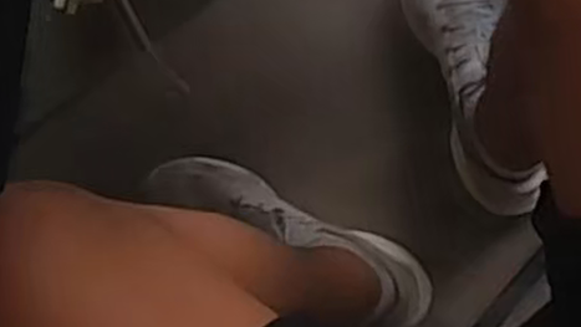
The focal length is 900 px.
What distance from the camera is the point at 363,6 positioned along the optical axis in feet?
2.844

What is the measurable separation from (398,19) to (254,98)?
0.160m

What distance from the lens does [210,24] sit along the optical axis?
877 millimetres

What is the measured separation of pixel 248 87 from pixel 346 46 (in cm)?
10.5

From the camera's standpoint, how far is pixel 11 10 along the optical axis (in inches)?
10.25

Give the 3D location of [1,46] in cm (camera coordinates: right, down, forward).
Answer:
(-8.4, -3.4, 25.9)

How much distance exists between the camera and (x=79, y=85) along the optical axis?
70.7cm

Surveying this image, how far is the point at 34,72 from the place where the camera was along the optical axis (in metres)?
0.672

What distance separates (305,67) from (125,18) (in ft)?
0.881

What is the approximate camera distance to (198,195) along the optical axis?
82.7 cm

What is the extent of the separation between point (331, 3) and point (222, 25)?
0.108m

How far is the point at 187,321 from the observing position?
1.329 feet

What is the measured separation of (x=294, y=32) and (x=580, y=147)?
548 mm

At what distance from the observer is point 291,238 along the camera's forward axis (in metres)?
0.779

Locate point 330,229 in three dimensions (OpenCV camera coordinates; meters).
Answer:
(0.034, 0.057, 0.786)

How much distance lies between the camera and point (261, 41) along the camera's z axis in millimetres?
882

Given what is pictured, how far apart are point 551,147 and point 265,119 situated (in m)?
0.549

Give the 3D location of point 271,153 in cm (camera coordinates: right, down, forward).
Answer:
(-1.9, -1.0, 90.4)
